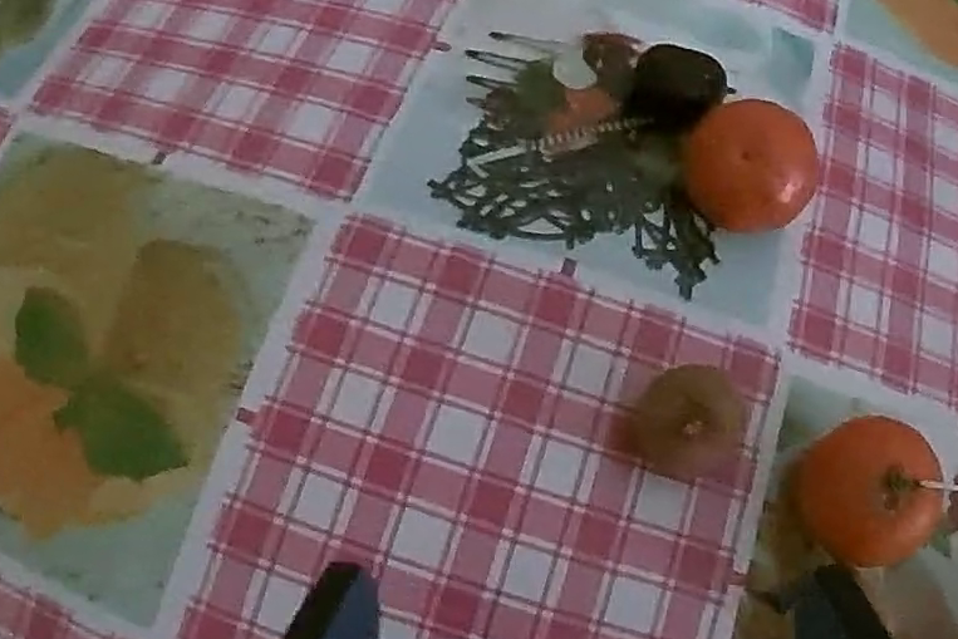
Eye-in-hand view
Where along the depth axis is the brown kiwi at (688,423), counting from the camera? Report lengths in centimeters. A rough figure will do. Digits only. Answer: 17
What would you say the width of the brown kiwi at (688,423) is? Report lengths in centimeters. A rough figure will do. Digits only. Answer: 3
